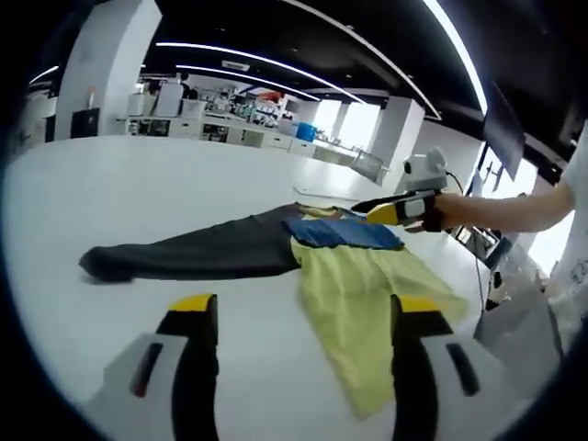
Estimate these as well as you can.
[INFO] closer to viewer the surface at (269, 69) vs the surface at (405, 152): the surface at (405, 152)
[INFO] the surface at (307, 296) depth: 0.23 m
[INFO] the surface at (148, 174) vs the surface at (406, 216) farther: the surface at (148, 174)
